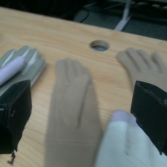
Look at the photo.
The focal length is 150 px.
**In terms of depth, which comes first from the camera: the tan glove near (72, 101) or the spot at pixel (155, 7)?**
the tan glove near (72, 101)

**How far away does the spot at pixel (150, 49) sit from the point where this was shot?**
approximately 38.6 cm

**Between the spot at pixel (138, 154) and the spot at pixel (152, 58), which is further from where the shot was taken?**
the spot at pixel (152, 58)

**Which one's further back, the spot at pixel (117, 152) or the spot at pixel (156, 116)?**
the spot at pixel (117, 152)

**Measure how far the spot at pixel (155, 7) and the tan glove near (72, 101) are from each other.**
approximately 162.9 cm

